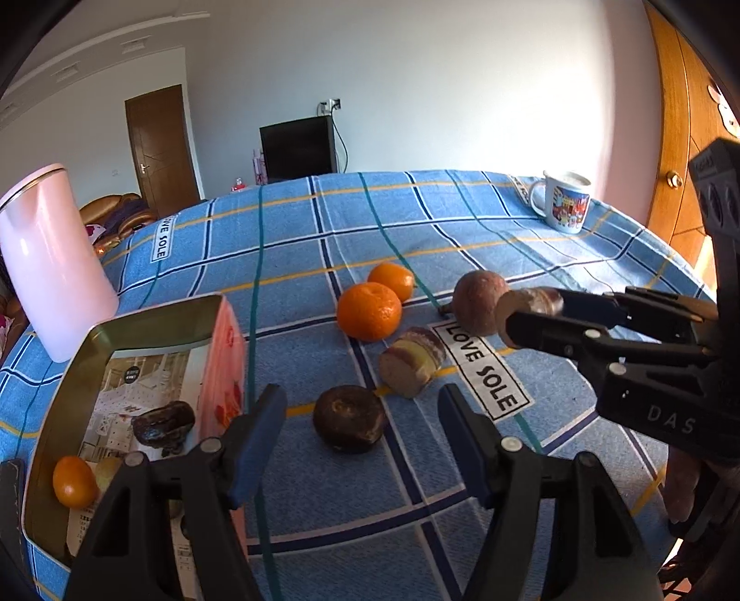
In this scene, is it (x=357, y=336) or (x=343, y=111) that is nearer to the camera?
(x=357, y=336)

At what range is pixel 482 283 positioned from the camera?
0.603 ft

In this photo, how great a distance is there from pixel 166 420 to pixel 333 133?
1644 millimetres

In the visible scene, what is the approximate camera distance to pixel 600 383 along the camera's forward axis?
70 mm

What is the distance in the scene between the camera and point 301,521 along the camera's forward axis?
0.109 meters

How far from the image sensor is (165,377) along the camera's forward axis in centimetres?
18.0

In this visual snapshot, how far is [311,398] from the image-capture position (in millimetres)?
169

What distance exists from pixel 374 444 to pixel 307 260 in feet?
0.734

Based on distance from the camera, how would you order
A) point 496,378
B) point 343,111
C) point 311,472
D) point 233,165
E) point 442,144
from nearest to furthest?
point 311,472, point 496,378, point 442,144, point 343,111, point 233,165

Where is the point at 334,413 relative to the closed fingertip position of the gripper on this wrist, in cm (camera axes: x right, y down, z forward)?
(-1.4, 1.4, 0.5)

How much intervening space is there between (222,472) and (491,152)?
137.0 centimetres

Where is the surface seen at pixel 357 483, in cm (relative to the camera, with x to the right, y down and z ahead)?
(-0.2, 8.5, 12.5)

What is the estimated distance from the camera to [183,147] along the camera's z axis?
299.8 cm

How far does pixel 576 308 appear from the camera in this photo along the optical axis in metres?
0.128

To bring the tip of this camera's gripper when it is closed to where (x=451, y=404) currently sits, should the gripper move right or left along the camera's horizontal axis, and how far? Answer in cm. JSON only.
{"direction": "right", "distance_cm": 3.3}

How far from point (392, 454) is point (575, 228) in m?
0.485

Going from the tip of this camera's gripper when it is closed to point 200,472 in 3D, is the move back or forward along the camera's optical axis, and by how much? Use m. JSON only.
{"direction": "back", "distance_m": 0.071}

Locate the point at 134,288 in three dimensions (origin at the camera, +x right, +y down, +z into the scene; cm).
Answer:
(-31.2, -3.9, 29.3)

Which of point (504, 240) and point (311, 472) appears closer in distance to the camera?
point (311, 472)

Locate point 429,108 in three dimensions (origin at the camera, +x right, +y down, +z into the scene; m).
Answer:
(0.326, -0.997, 1.061)

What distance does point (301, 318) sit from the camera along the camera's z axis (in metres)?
0.230

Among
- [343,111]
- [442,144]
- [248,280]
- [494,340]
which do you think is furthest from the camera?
[343,111]

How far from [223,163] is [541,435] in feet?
11.978

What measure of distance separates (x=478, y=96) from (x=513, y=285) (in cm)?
117.7

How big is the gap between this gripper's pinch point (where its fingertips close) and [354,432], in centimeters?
2.2

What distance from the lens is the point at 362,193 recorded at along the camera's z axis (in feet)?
1.270

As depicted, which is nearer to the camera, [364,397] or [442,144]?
[364,397]
